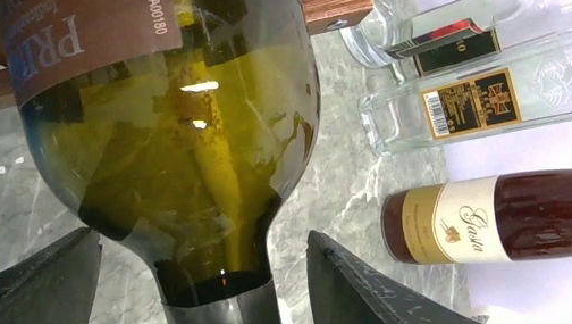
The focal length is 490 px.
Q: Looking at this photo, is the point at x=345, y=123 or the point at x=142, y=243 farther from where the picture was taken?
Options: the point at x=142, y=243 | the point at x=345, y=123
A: the point at x=345, y=123
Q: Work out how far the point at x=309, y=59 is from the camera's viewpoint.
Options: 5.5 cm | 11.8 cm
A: 11.8 cm
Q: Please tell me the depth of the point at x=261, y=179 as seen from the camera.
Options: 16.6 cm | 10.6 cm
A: 10.6 cm
